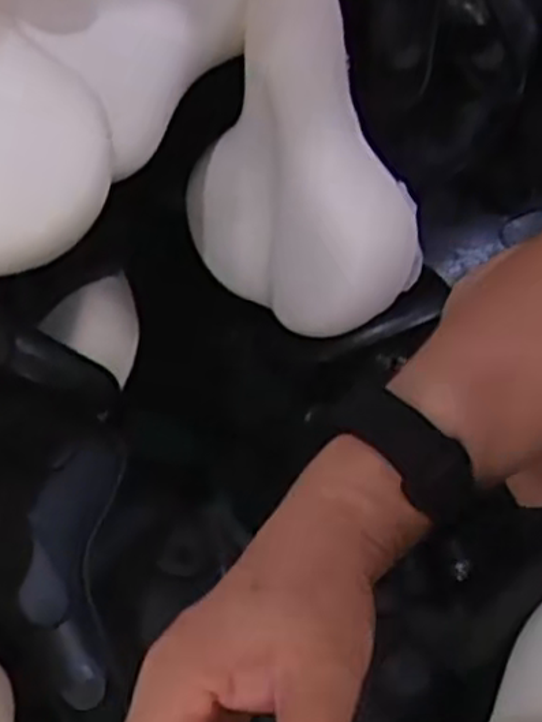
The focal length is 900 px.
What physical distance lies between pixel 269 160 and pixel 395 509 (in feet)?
1.297

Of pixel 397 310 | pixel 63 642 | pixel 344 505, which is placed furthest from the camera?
pixel 397 310

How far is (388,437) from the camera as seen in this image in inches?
28.17

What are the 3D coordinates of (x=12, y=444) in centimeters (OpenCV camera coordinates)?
(-18.1, 6.0, 65.6)

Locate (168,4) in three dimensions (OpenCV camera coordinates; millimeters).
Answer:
(-66, -234, 620)

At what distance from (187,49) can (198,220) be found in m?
0.137

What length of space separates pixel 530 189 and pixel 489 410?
524 millimetres

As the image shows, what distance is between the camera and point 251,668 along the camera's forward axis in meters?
0.275

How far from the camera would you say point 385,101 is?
0.668 meters

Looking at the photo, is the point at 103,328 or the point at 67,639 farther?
the point at 103,328

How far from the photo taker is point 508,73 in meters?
0.708

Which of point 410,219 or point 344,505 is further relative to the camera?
point 410,219

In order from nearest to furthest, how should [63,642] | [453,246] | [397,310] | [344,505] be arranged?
[344,505] → [63,642] → [397,310] → [453,246]

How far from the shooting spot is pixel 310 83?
60.6cm

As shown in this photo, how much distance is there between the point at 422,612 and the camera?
32.2 cm

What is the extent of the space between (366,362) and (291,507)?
0.400m

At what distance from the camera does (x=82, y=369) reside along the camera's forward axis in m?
0.718

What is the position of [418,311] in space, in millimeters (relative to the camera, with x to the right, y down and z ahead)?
(116, -38, 706)

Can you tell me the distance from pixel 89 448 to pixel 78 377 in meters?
0.069

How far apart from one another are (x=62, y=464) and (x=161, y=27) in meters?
0.307

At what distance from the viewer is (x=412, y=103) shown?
679 mm

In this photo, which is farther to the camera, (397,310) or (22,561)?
(397,310)

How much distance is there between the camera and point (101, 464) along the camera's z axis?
0.666 metres
